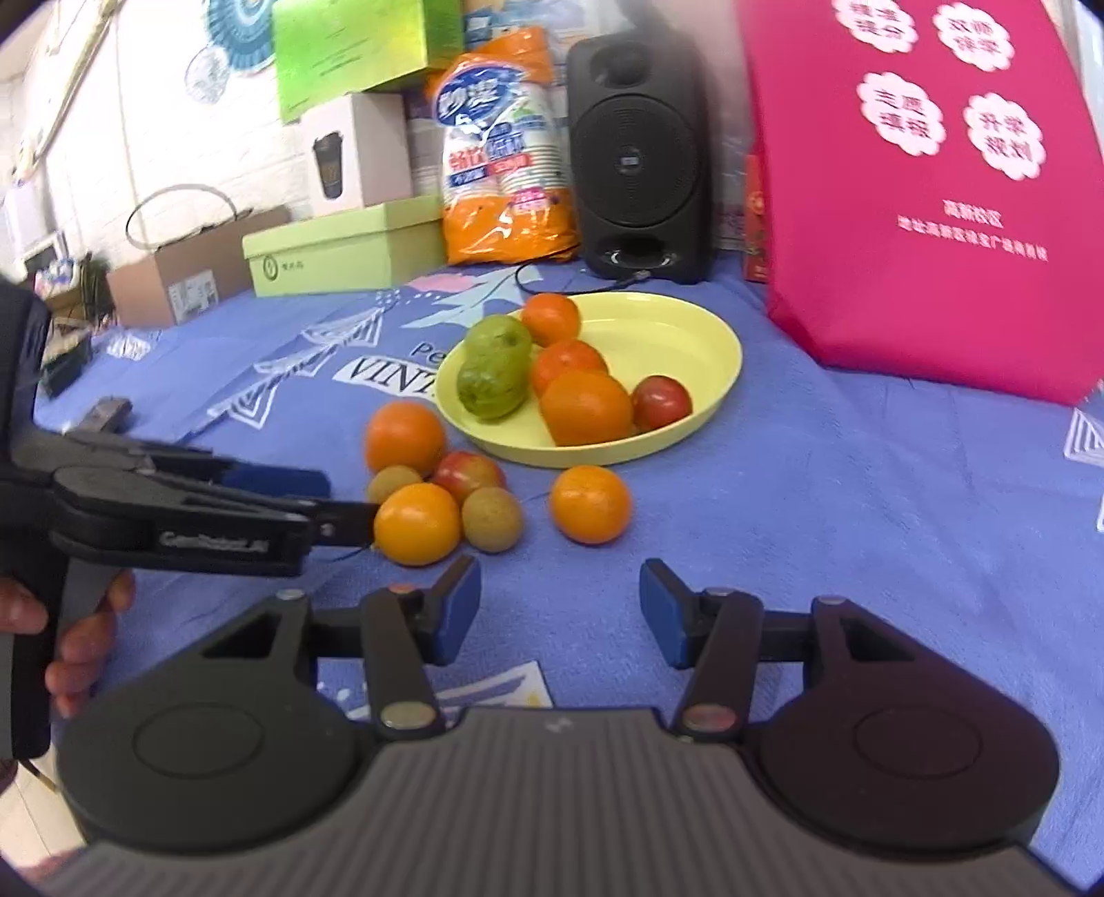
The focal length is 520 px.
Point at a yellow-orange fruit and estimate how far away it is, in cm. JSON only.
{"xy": [416, 523], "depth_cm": 18.9}
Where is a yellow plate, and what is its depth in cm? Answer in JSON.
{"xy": [663, 332], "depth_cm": 34.7}
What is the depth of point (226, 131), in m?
0.67
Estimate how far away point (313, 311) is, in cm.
50.0
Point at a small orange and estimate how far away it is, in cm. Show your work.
Position in the image: (592, 504)
Edge pixels: (548, 505), (632, 505)
Size in the image = 632 - 548 = 84 px
Physical size ~ 3.3 cm
Depth = focal length * physical size / size in the image = 520 * 3.3 / 84 = 20.4 cm
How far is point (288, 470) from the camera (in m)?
0.22
